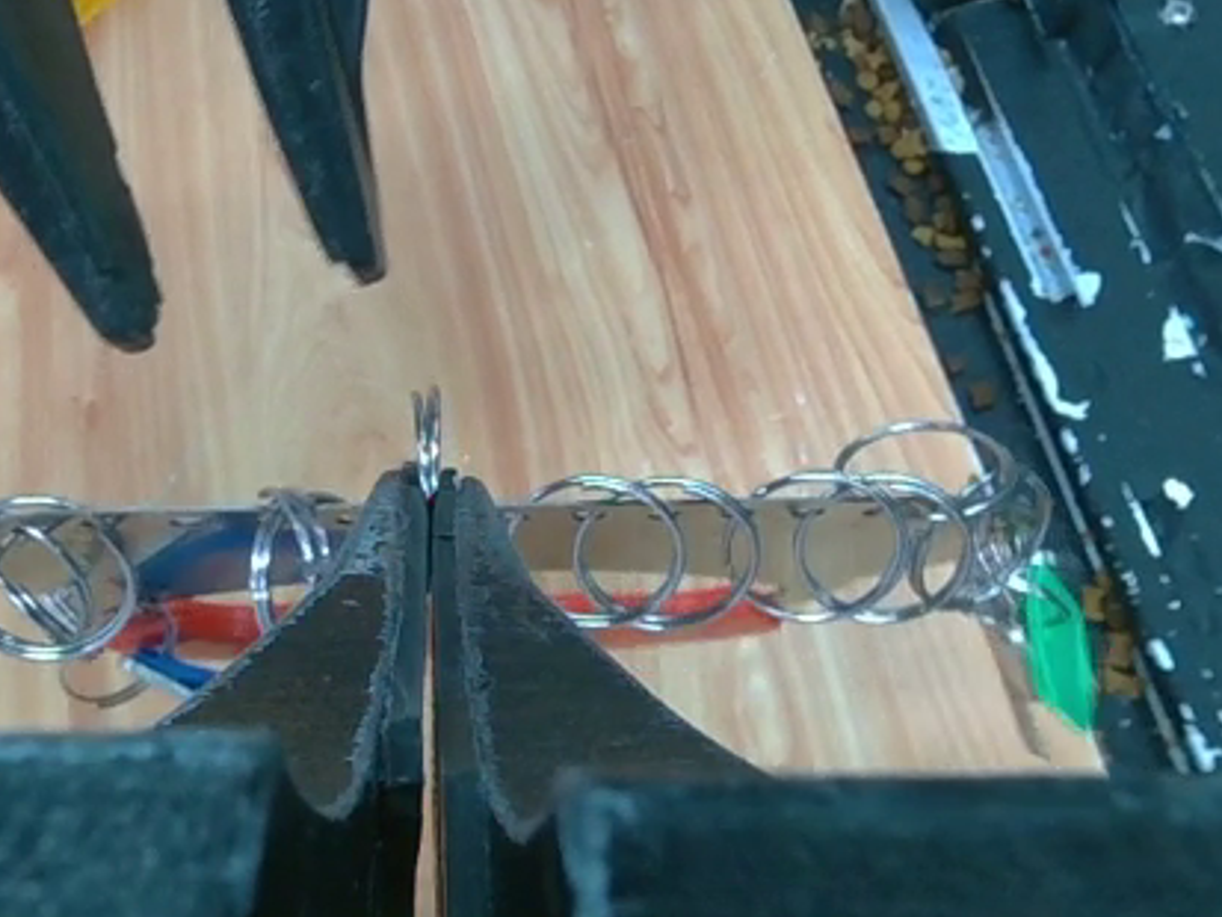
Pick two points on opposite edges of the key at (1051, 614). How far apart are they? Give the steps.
True size ~ 4.4 cm
Edges: (1041, 554), (1070, 726)
Size in pixels = sqrt((1070 - 1041)**2 + (726 - 554)**2) = 174 px
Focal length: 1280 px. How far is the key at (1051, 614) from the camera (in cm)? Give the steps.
Depth = focal length * true size / size in pixels = 1280 * 4.4 / 174 = 32.4 cm
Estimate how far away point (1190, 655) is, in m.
0.311
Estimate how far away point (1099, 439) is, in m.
0.339
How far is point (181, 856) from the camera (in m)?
0.032
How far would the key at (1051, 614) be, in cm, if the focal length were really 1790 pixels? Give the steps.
Depth = focal length * true size / size in pixels = 1790 * 4.4 / 174 = 45.3 cm
